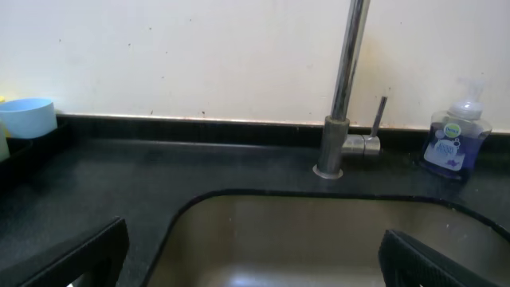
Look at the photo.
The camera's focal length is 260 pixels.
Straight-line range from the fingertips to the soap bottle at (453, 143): 44.7cm.
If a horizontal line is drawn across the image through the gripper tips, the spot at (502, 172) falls above it.
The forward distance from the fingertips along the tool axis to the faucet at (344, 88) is 28.4cm.
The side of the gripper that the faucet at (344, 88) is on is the right.
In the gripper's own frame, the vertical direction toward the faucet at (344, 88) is down.
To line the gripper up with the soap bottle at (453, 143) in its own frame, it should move 31.3cm to the right and 11.9cm down.
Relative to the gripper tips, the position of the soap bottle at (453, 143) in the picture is higher.
